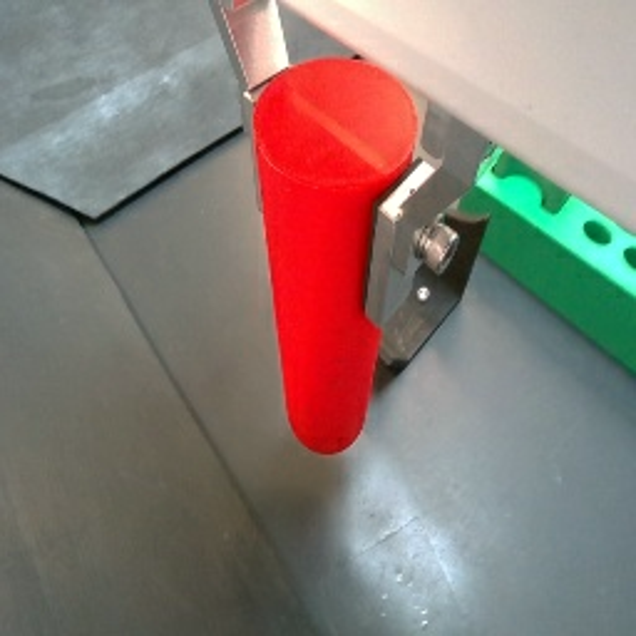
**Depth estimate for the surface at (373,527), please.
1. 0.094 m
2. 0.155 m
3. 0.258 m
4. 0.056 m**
3

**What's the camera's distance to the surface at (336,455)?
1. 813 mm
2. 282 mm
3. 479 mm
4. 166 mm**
2

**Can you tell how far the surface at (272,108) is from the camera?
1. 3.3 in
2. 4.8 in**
2

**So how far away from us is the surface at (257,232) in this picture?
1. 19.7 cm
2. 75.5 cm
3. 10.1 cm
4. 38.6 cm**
4

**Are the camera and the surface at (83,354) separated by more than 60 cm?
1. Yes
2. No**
2

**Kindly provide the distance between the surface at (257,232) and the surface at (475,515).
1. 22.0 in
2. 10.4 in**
2

